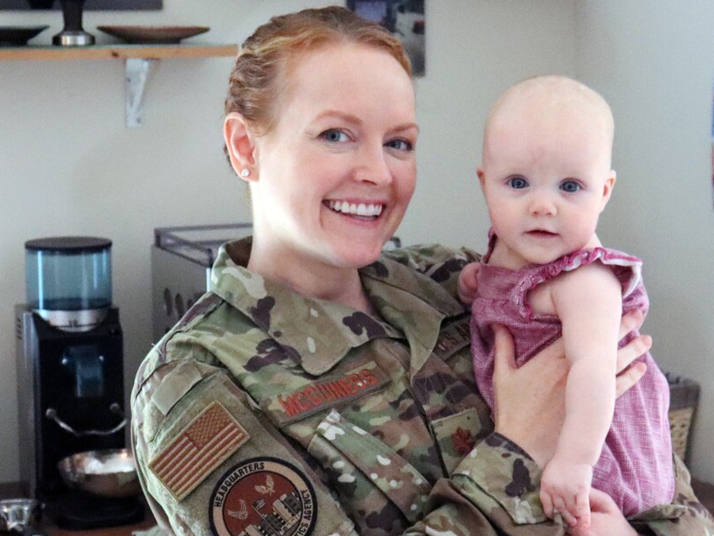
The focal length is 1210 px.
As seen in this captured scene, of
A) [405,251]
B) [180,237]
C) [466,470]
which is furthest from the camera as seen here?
[180,237]

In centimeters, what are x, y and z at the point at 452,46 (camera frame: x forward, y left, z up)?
(317, -25, 58)

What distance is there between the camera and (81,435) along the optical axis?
8.62ft

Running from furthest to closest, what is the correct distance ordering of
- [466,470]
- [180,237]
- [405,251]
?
[180,237] → [405,251] → [466,470]

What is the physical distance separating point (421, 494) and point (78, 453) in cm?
136

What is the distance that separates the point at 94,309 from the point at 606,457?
148cm

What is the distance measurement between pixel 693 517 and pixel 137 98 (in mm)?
1781

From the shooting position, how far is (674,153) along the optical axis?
2.77 meters

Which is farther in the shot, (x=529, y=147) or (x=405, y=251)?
(x=405, y=251)

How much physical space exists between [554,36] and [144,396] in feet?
7.02

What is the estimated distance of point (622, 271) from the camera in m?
1.58

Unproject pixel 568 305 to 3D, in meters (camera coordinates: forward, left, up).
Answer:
(1.52, -0.27, -0.05)

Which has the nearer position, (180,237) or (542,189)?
(542,189)

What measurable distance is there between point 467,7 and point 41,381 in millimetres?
1460

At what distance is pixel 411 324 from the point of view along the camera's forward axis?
1.62m

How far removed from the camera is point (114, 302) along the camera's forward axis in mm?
2954

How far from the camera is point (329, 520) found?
54.0 inches

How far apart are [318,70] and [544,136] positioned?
0.30 m

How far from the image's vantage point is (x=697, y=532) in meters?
1.57

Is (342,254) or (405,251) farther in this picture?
(405,251)

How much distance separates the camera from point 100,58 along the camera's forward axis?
267cm

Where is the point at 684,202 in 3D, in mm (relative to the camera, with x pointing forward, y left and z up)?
(2751, -753, 151)

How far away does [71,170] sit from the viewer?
2.88m
